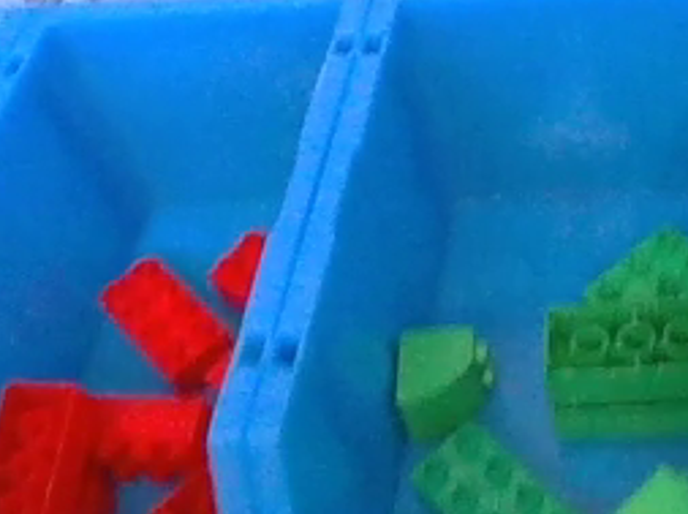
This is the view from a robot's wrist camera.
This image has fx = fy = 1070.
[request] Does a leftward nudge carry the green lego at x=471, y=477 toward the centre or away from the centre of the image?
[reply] toward the centre
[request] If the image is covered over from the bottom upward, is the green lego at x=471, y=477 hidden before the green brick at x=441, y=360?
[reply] yes
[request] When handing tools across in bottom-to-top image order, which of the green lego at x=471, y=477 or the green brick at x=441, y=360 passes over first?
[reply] the green lego
